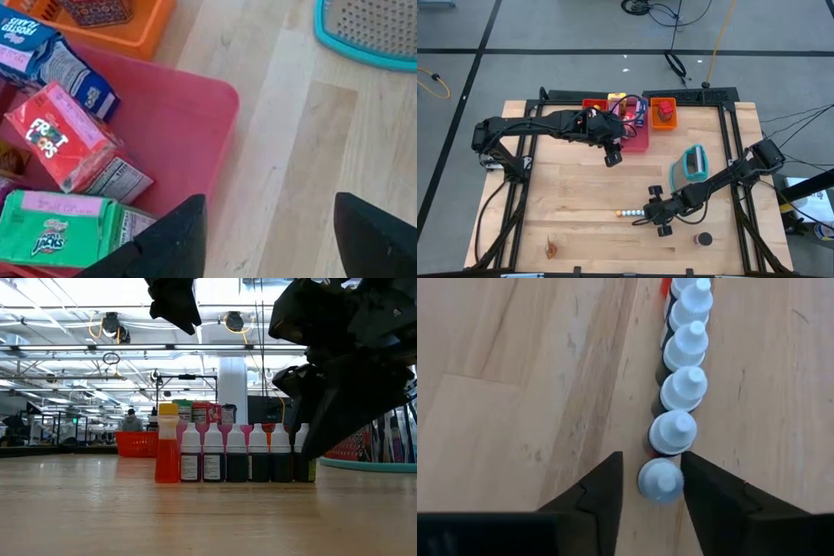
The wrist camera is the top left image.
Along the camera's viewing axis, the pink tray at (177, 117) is 36 cm out.
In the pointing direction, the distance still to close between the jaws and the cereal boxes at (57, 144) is 12 cm.
